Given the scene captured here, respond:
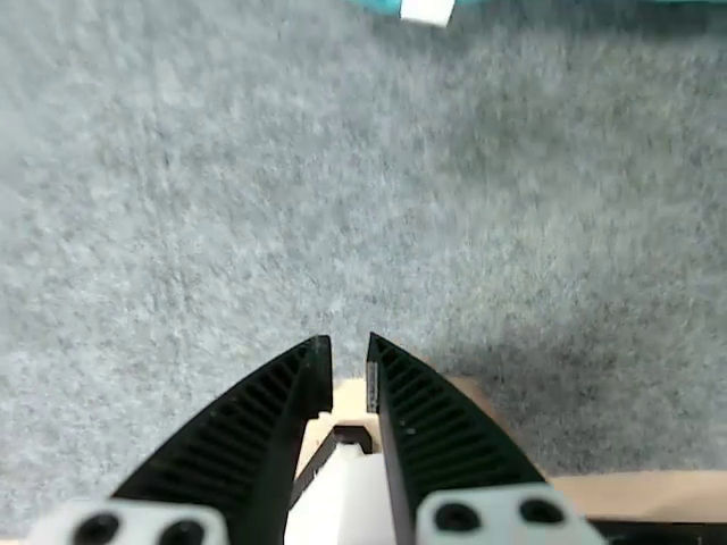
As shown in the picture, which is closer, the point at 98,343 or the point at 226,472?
the point at 226,472

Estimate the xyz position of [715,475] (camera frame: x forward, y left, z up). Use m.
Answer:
(0.230, -0.164, -0.093)

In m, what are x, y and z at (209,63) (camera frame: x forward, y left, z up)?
(0.177, 0.048, 0.070)

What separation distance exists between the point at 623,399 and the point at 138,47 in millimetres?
231

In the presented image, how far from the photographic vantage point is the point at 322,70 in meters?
0.177

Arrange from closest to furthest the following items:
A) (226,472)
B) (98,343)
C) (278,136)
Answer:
(226,472) < (278,136) < (98,343)

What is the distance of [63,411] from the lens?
0.228 m

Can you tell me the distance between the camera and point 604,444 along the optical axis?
225mm

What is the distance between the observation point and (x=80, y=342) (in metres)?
0.216

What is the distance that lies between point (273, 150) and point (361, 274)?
0.188ft

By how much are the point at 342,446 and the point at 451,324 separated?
73 mm

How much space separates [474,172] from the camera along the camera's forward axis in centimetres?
18.7

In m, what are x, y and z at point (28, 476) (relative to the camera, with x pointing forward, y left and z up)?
(0.241, 0.150, -0.098)

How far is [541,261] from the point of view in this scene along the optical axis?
0.198m

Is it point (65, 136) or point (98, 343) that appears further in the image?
point (98, 343)

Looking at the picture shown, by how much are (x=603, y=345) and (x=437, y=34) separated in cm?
13.6

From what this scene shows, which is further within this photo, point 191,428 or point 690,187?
point 690,187

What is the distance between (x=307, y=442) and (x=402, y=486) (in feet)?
0.523

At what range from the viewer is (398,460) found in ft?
0.293

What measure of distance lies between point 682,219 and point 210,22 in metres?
0.182

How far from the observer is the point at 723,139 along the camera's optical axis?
0.594ft

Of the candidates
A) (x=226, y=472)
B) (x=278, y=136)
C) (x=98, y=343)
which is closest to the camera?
(x=226, y=472)

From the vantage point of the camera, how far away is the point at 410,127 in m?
0.183
